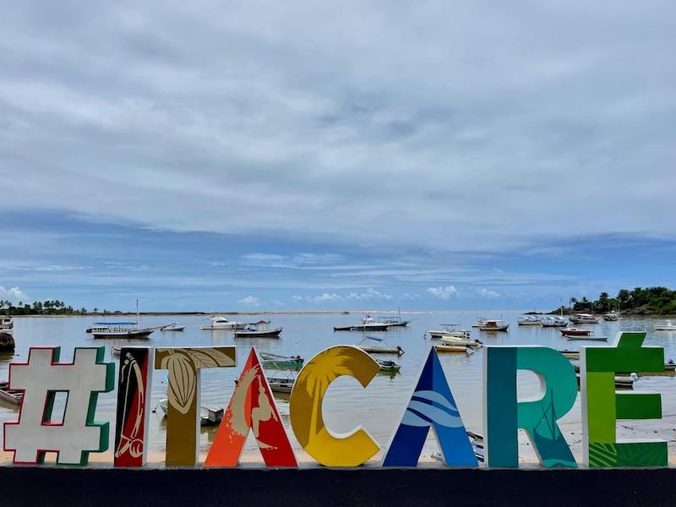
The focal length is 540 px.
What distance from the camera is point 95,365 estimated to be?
536cm

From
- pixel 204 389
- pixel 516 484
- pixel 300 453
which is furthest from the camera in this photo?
pixel 204 389

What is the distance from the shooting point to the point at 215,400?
2980 cm

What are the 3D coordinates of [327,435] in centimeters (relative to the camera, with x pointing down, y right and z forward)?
(179, -10, 534)

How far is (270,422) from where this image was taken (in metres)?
5.45

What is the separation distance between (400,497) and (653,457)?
2.49 meters

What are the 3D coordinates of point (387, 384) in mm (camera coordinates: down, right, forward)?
(8941, 3385, 37156)

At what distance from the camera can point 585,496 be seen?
515 centimetres

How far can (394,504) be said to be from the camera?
16.8 feet

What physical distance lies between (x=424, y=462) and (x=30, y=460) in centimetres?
388

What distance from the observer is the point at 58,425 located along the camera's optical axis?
538 cm

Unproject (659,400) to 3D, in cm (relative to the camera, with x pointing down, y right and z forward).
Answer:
(143, 314, 529)

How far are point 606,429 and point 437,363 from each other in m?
1.75

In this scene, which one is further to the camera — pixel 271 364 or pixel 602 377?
pixel 271 364

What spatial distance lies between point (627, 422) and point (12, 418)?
2793cm

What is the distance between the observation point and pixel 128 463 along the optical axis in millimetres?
5328

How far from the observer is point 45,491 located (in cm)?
526

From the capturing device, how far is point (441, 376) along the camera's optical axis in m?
5.44

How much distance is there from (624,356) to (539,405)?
0.97 metres

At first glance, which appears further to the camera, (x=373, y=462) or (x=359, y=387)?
(x=359, y=387)

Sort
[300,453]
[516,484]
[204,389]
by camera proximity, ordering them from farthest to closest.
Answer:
[204,389]
[300,453]
[516,484]

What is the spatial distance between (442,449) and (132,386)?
3178 millimetres

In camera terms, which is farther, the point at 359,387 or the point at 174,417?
the point at 359,387
